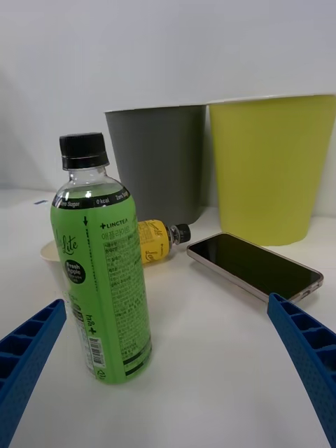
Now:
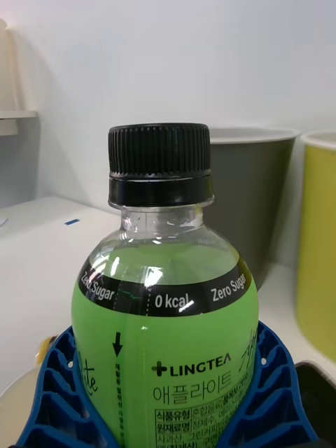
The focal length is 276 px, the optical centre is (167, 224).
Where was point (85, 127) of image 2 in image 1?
[44, 119]
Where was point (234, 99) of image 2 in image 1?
[165, 86]
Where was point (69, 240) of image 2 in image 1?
[41, 212]
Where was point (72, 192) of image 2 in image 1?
[33, 181]
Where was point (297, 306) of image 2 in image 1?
[220, 216]
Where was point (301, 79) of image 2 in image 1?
[207, 70]
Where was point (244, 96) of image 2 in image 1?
[172, 83]
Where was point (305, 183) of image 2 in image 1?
[211, 128]
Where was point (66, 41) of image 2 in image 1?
[21, 45]
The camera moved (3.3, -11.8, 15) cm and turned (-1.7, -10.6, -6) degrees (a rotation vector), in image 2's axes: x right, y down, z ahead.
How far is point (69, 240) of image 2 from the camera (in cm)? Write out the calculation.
In image 1: (41, 212)
Lens distortion: small
Corrected for the turn = (41, 212) rotated by (1.7, 10.6, 6) degrees = (100, 195)
Disparity in y = 195 - 240 = -45 px
Pixels from centre = 195 - 224 = -29 px
Depth = (focal length · move down - pixels from centre · move ahead) / disparity = (276 · (-11.8) - (-29) · 15) / (-45) = (-3256.8 - (-435)) / (-45) = -2821.8 / (-45) = 62.7 cm
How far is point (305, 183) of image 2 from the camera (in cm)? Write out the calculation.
In image 1: (211, 128)
Lens distortion: small
Corrected for the turn = (211, 128) rotated by (1.7, 10.6, 6) degrees = (277, 122)
Disparity in y = 122 - 183 = -61 px
Pixels from centre = 122 - 224 = -102 px
Depth = (focal length · move down - pixels from centre · move ahead) / disparity = (276 · (-11.8) - (-102) · 15) / (-61) = (-3256.8 - (-1530)) / (-61) = -1726.8 / (-61) = 28.3 cm
